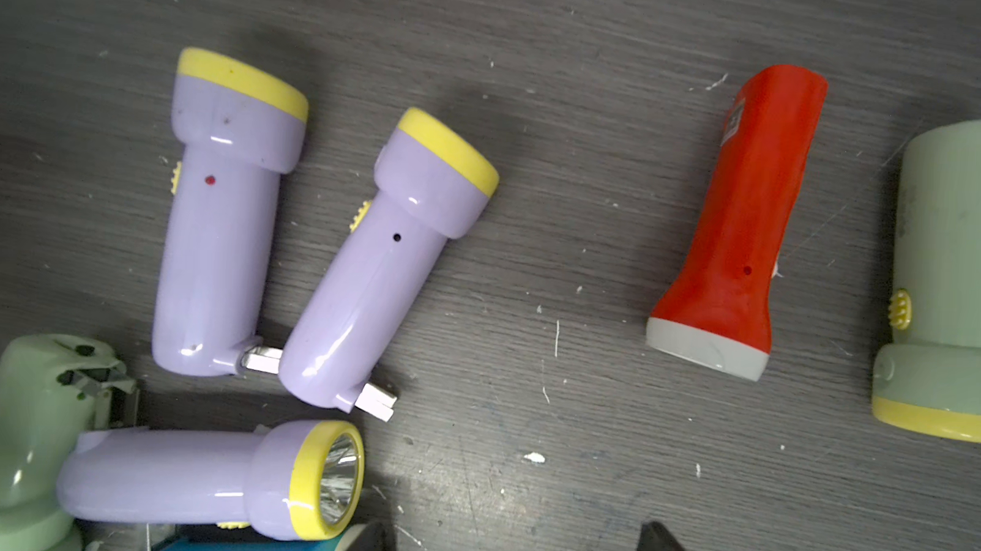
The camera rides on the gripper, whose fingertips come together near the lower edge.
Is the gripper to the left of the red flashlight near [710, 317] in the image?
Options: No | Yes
Yes

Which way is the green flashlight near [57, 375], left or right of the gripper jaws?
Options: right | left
left

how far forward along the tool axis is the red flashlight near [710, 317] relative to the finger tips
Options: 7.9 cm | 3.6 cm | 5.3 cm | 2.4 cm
7.9 cm

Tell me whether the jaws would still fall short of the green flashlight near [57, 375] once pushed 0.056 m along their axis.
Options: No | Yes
Yes

